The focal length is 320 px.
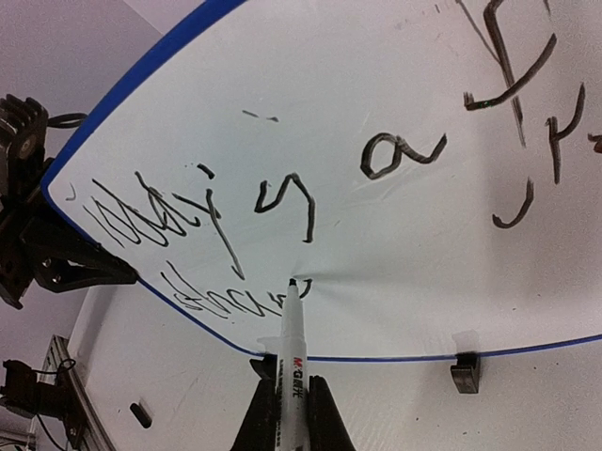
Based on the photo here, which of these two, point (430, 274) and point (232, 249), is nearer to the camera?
point (430, 274)

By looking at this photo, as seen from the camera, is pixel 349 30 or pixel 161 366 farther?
pixel 161 366

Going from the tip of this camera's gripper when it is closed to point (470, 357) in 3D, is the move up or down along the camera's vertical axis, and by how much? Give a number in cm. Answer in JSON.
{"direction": "down", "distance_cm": 2.8}

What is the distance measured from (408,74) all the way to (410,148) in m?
0.02

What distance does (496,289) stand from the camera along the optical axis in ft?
0.38

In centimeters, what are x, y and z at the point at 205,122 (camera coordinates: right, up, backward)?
(-2.6, 3.1, -9.1)

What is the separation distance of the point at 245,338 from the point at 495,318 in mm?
173

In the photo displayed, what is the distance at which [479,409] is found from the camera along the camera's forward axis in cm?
16.3

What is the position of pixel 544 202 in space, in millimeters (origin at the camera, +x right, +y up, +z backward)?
(76, 8, -78)

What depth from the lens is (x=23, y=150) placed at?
0.13 meters

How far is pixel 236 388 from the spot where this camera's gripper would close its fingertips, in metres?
0.22

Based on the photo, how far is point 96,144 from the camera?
110 millimetres

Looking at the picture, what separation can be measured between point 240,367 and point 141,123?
0.26m

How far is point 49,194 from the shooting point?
155mm

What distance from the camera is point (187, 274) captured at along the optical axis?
0.575 feet

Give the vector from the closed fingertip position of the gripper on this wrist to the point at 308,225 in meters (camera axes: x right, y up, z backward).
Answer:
(0.003, 0.052, -0.021)

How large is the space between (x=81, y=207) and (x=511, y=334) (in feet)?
0.80

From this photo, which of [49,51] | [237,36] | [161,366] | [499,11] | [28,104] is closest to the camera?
[499,11]

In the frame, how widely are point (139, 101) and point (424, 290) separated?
0.13 metres

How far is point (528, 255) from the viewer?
9.7 centimetres

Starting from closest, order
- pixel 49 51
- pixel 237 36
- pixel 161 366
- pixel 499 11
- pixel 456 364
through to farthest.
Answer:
pixel 499 11 → pixel 237 36 → pixel 456 364 → pixel 161 366 → pixel 49 51

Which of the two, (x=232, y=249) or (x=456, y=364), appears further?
(x=456, y=364)

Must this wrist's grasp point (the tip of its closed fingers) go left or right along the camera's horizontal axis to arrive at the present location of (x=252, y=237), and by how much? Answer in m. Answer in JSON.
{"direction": "left", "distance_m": 0.019}

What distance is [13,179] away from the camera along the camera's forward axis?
0.14m

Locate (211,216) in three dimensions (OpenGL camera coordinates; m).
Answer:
(-0.033, 0.005, -0.127)

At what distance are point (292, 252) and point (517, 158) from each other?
0.09 m

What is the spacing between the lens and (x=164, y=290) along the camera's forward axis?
0.20 meters
